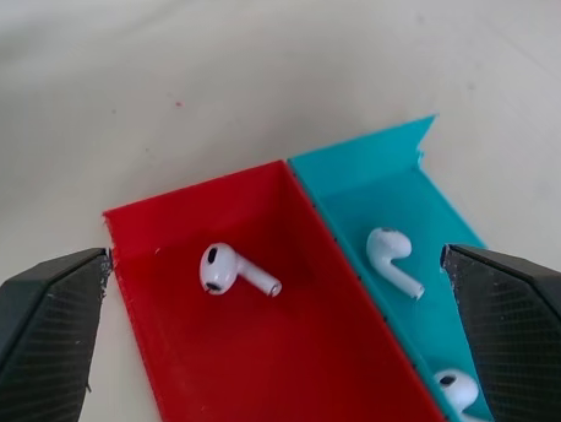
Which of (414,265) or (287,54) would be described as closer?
(414,265)

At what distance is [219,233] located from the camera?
0.205 meters

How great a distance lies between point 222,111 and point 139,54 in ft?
0.244

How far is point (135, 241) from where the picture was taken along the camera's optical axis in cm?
19.0

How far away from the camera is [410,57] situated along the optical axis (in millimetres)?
314

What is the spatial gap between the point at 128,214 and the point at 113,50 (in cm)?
16.4

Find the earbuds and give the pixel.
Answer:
[233,272]

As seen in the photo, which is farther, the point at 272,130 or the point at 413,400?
the point at 272,130

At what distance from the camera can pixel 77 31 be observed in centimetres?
30.9

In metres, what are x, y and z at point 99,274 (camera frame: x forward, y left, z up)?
(0.093, 0.036, -0.012)

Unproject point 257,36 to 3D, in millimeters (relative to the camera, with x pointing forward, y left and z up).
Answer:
(316, 15, 113)

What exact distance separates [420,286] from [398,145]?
7.0 cm

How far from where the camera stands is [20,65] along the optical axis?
28.5 centimetres

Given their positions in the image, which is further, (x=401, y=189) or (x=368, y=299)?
(x=401, y=189)

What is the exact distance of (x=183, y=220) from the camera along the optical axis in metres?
0.193

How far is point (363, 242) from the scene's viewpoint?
213 mm

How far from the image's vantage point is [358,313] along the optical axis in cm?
16.6

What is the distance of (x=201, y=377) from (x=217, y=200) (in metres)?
0.068
